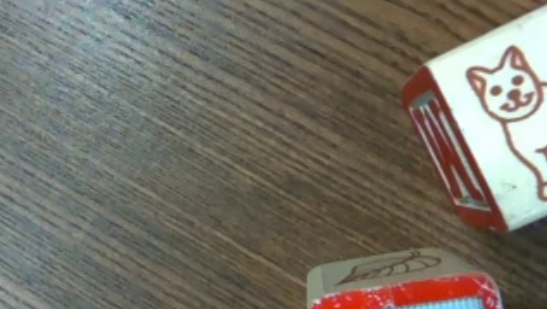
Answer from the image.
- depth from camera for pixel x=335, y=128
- about 12.1 cm
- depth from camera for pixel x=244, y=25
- about 12.3 cm
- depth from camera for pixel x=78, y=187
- about 12.4 cm
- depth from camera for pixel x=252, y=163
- about 12.2 cm
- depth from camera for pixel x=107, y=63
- about 12.5 cm
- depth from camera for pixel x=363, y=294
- about 9.1 cm
